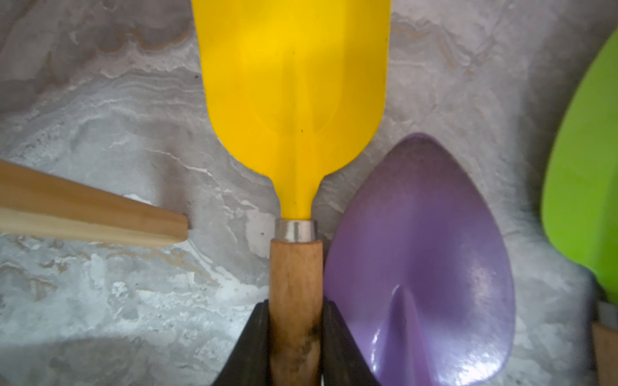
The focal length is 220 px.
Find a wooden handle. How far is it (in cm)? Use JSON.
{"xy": [294, 298], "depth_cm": 7.6}
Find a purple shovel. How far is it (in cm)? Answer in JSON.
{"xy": [419, 276], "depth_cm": 9.1}
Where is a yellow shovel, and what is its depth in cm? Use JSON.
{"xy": [294, 58], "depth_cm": 8.6}
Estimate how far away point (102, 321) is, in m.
0.12
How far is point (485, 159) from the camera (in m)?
0.09
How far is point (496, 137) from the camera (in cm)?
8.8
